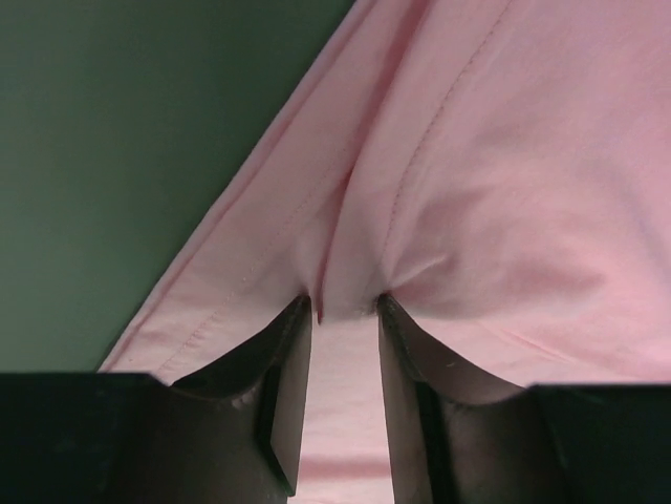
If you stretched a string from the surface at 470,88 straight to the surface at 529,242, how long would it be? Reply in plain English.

I'd say 64 mm.

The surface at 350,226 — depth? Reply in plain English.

129 mm from the camera.

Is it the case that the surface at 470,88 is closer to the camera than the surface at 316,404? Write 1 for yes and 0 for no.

1

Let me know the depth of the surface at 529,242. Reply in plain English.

145 mm or so.

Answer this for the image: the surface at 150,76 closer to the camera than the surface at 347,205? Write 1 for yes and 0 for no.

1

